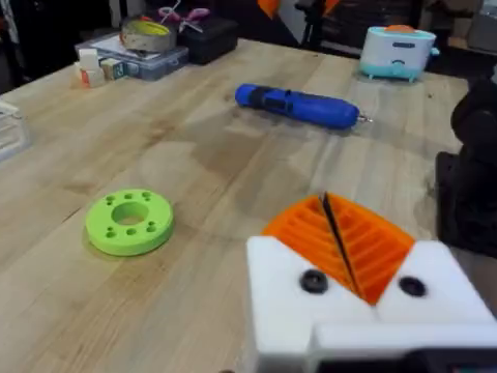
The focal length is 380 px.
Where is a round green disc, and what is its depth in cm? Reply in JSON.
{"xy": [129, 217], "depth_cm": 41.0}
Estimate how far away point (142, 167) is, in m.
0.495
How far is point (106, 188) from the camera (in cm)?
45.4
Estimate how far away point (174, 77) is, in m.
0.746
